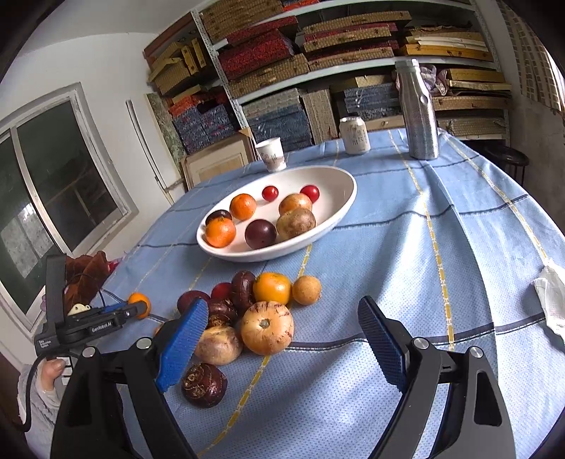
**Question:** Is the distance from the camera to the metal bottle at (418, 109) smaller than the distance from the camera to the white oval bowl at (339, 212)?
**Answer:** no

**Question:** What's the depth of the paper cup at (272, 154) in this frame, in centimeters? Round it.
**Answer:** around 54 cm

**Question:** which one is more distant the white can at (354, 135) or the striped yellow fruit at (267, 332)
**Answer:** the white can

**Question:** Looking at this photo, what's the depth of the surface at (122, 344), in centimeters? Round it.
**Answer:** around 22 cm

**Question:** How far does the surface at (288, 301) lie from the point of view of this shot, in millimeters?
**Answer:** around 193 mm

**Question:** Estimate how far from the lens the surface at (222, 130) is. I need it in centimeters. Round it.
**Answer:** around 144 cm

